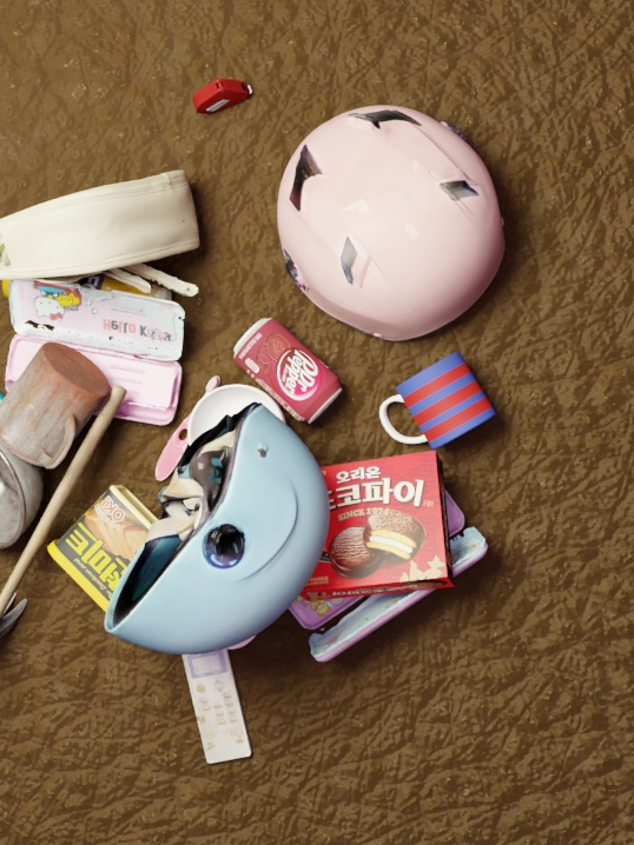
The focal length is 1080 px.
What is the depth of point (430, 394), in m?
1.101
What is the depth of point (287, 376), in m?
1.131
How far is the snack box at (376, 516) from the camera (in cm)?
110.8
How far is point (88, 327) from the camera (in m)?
1.173
